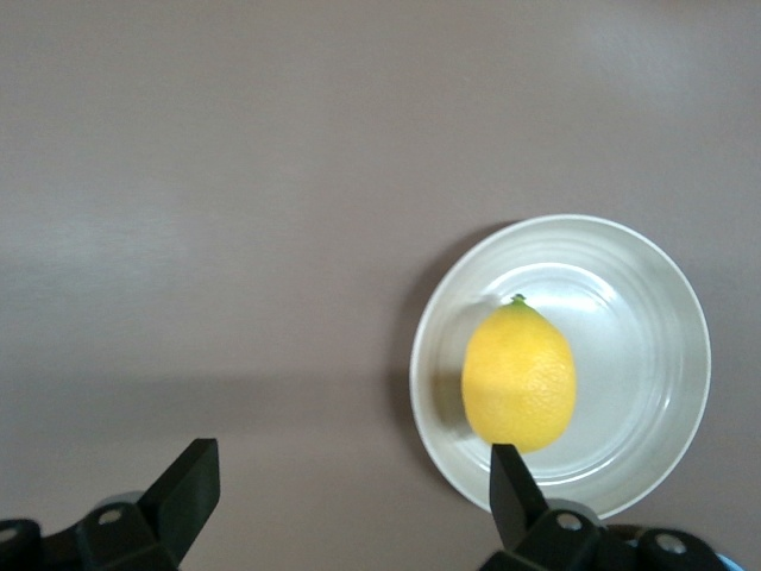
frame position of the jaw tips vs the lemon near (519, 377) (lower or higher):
lower
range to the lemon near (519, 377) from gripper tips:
5 inches
